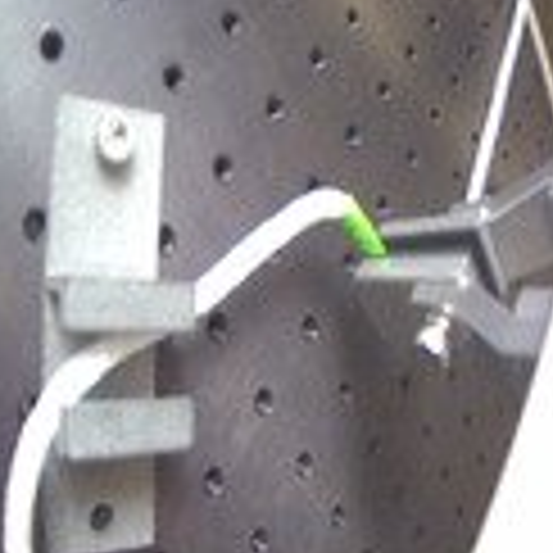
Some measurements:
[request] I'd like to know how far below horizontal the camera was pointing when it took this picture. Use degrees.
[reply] 54 deg
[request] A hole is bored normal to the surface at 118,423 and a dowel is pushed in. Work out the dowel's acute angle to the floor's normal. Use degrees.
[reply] 5 deg
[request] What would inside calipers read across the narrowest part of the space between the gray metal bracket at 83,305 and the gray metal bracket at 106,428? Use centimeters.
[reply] 1.0 centimetres
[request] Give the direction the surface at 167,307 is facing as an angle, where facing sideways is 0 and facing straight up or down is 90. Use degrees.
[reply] 88 deg
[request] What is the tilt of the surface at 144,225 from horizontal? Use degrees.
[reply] 1 deg
